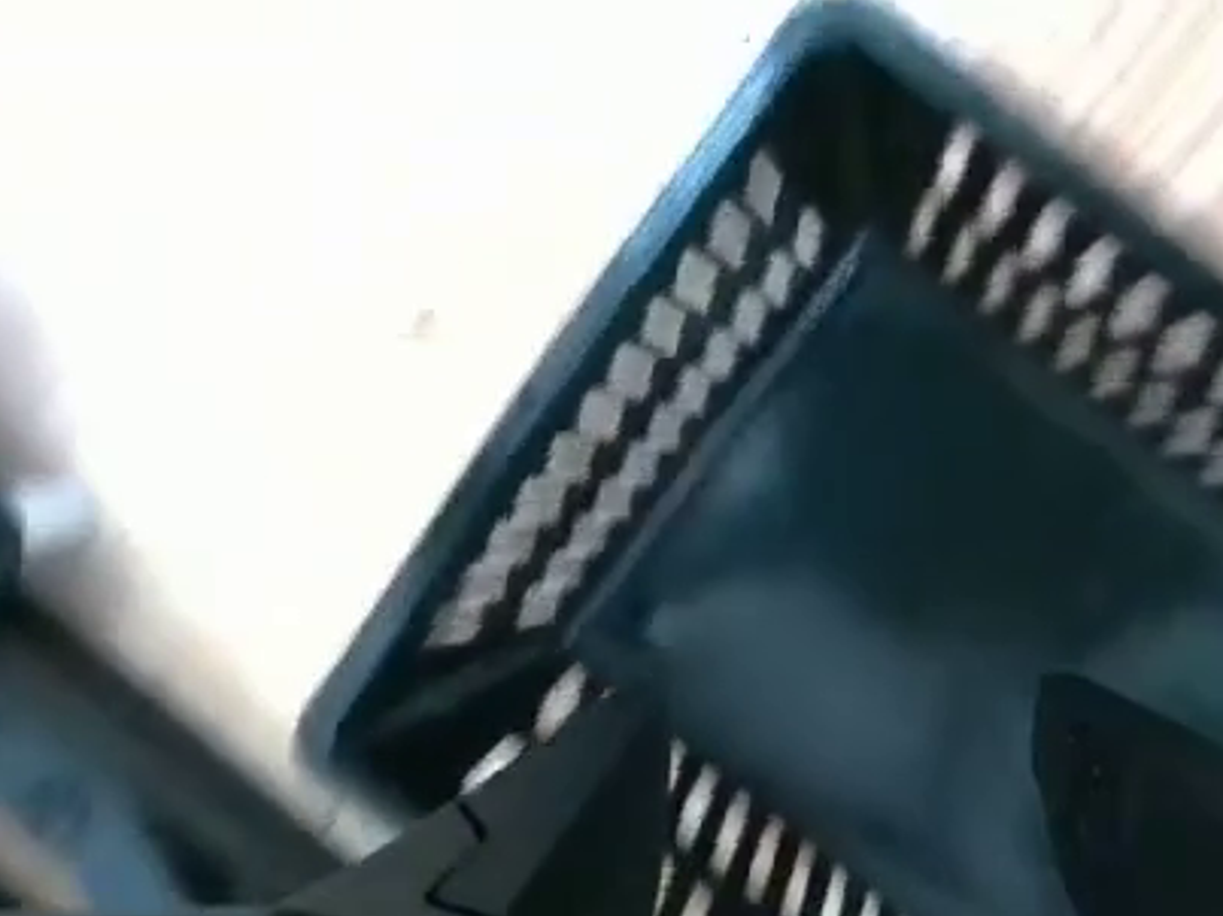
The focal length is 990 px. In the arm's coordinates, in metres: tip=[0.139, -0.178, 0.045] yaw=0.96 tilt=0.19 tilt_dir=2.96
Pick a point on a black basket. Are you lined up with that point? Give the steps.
Black basket: pixel (921, 450)
Going straight down, the gripper lands at: (848, 606)
Gap right in the picture ≈ 0.011 m
Gap up in the picture ≈ 0.026 m
Picture right, in the arm's axes = (cos(yaw), sin(yaw)) = (cos(0.96), sin(0.96)) = (0.574, 0.819)
Picture up, in the arm's axes = (-sin(yaw), cos(yaw)) = (-0.819, 0.574)
Move = gap right × picture right + gap up × picture up = 0.011 × (0.574, 0.819) + 0.026 × (-0.819, 0.574) = (-0.015, 0.024) m
Target = tip + move = (0.139, -0.178) + (-0.015, 0.024) = (0.124, -0.154) m
Distance to move = √((-0.015)² + 0.024²) = 0.028 m
Lined up (within 0.02 m)? 0.028 ≥ 0.02, so no
